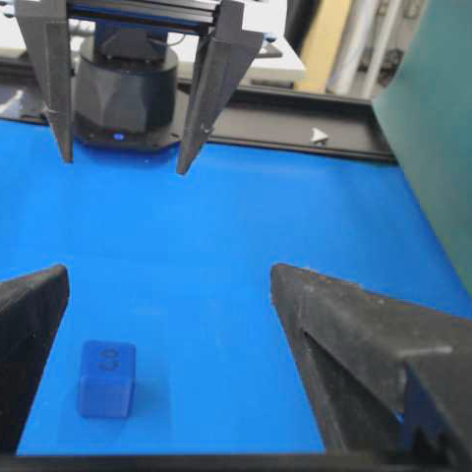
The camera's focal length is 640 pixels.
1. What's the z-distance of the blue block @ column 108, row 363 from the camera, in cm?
It's 43.8 cm away.
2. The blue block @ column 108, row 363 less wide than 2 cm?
Nope.
